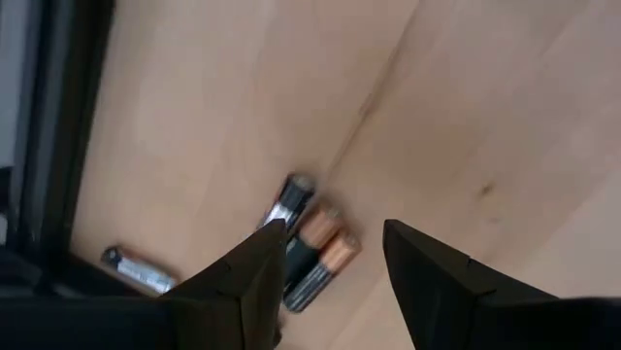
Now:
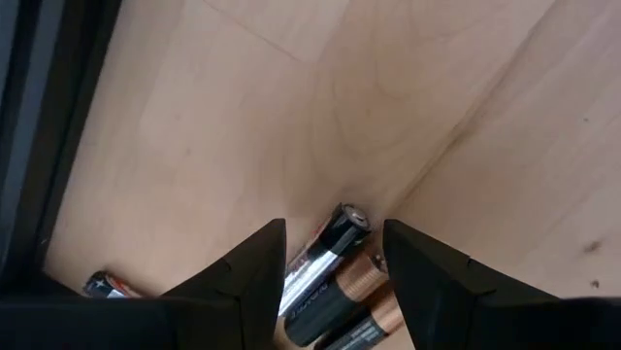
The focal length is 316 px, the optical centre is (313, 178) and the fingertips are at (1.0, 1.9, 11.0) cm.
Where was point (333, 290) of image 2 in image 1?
[298, 242]
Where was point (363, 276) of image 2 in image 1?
[320, 228]
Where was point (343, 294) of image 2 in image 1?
[305, 243]
